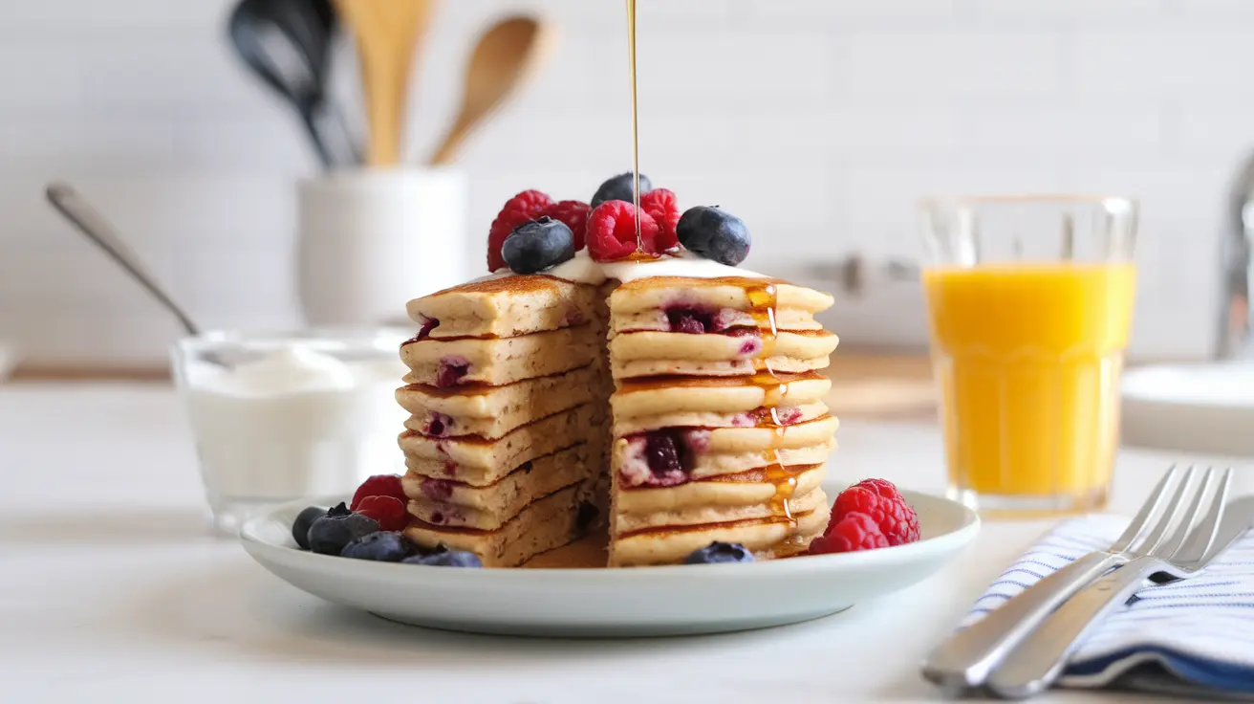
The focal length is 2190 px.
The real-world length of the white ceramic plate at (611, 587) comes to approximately 7.4 inches.
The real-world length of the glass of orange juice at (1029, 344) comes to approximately 4.6 inches.
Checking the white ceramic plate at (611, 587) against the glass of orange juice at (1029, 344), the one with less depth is the white ceramic plate.
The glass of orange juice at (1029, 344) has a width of 2.8 inches.
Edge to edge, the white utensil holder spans 3.7 inches.
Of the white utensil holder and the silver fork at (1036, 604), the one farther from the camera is the white utensil holder.
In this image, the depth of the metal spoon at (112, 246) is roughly 32.4 inches.
